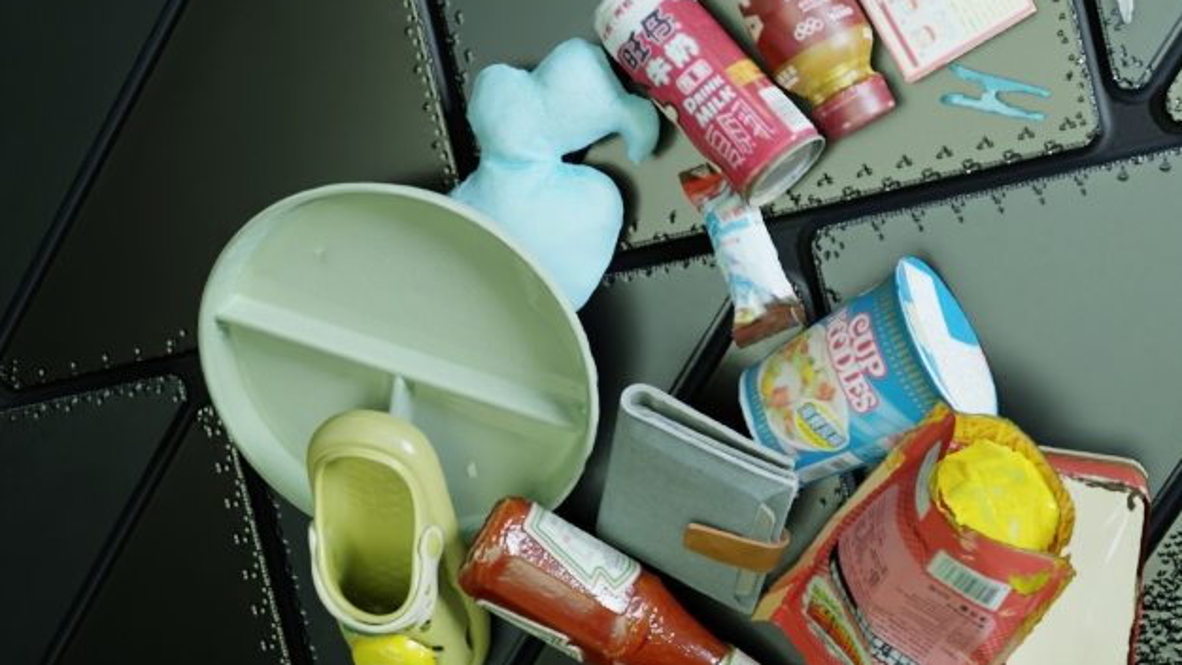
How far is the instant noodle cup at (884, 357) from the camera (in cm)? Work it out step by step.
Opposite edges: (744, 419), (972, 327)
Actual size ≈ 12.8 cm
Size in the image = √((972 − 744)² + (419 − 327)²) = 246 px
Focal length ≈ 1730 px
Distance from the camera = focal length × actual size ÷ size in the image = 1730 × 12.8 ÷ 246 = 90.0 cm
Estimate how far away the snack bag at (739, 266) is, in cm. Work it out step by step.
Opposite edges: (709, 163), (768, 341)
Actual size ≈ 10.1 cm
Size in the image = √((768 − 709)² + (341 − 163)²) = 188 px
Distance from the camera = focal length × actual size ÷ size in the image = 1730 × 10.1 ÷ 188 = 92.9 cm
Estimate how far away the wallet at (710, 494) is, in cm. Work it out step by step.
Opposite edges: (608, 454), (784, 547)
Actual size ≈ 10.5 cm
Size in the image = √((784 − 608)² + (547 − 454)²) = 199 px
Distance from the camera = focal length × actual size ÷ size in the image = 1730 × 10.5 ÷ 199 = 91.3 cm
